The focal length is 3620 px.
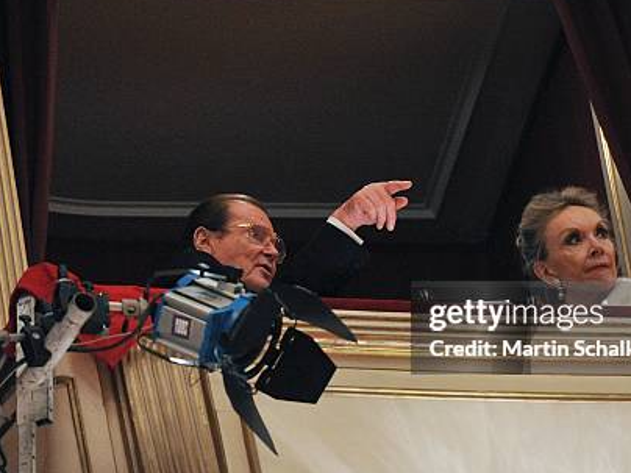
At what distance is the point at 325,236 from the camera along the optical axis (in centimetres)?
568

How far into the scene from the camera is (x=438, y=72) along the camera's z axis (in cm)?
1207

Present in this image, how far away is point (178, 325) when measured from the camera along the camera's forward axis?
522cm

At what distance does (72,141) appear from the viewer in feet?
41.5

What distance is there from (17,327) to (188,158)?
7155mm

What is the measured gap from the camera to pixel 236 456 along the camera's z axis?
242 inches

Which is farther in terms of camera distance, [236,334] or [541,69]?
[541,69]

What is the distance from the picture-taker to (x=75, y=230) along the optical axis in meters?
13.3

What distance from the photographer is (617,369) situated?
21.6ft

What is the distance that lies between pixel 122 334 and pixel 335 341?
0.70m

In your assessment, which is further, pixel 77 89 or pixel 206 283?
pixel 77 89

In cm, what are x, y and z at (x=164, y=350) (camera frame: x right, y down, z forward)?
(-26, 20, 623)

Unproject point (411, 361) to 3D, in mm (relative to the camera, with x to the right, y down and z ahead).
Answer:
(171, 222, 6442)

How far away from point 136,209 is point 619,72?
131 inches

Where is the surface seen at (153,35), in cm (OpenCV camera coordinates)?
(-51, -64, 1145)

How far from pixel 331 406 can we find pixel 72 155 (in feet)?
21.6

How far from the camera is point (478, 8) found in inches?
450

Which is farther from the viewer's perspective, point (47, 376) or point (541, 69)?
point (541, 69)

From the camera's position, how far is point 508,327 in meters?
6.57

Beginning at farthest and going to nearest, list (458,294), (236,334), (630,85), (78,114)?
(78,114) > (630,85) > (458,294) > (236,334)

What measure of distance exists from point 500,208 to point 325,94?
46.0 inches

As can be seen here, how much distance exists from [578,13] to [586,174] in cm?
88

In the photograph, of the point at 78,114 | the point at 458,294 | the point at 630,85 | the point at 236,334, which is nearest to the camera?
the point at 236,334
